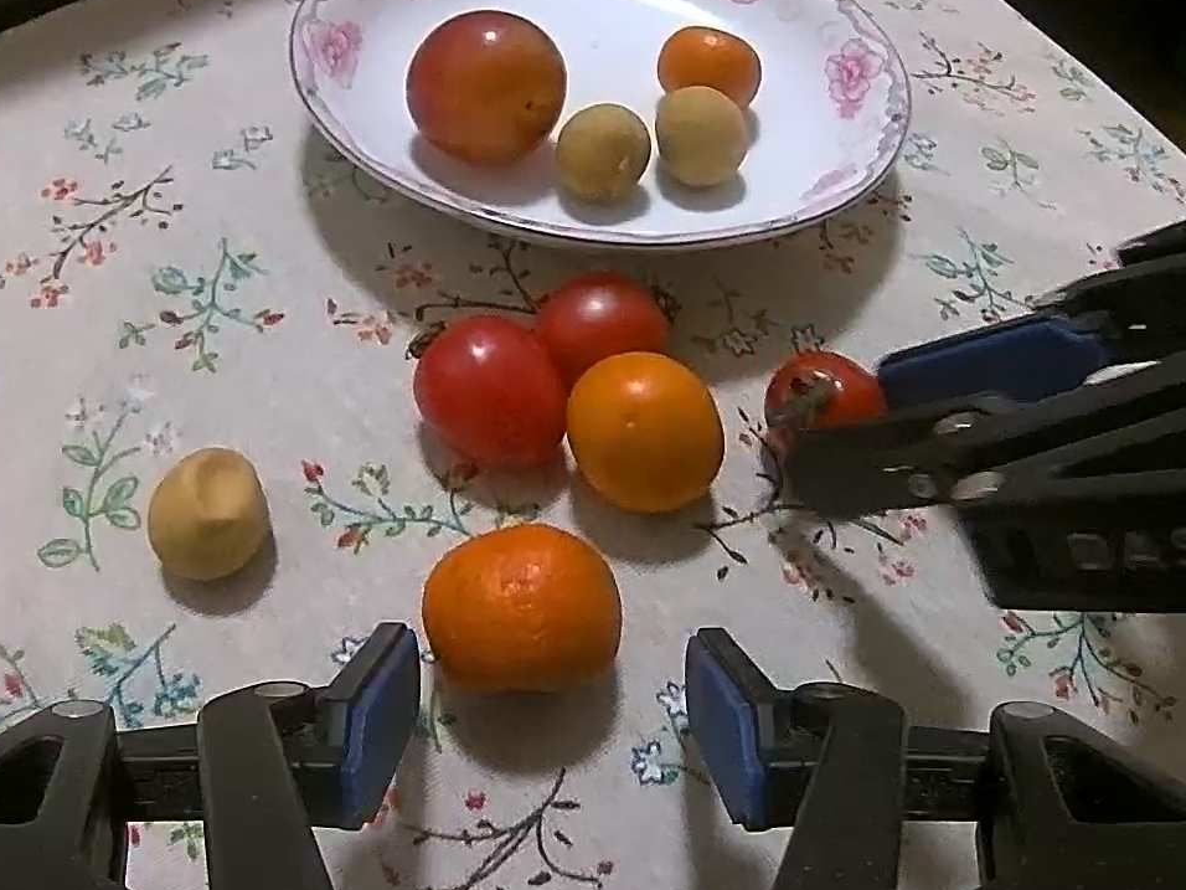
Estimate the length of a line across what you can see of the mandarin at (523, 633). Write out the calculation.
Actual size: about 3.0 cm
Endpoints: (511, 527), (531, 693)
Size in pixels = sqrt((531 - 511)^2 + (693 - 527)^2) = 167 px
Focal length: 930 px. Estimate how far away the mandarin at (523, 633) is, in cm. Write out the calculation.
Distance = focal length * actual size / size in pixels = 930 * 3.0 / 167 = 16.7 cm
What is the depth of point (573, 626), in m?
0.160
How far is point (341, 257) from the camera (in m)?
0.239
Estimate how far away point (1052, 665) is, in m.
0.192
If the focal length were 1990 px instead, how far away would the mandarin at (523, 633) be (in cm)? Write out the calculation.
Distance = focal length * actual size / size in pixels = 1990 * 3.0 / 167 = 35.7 cm
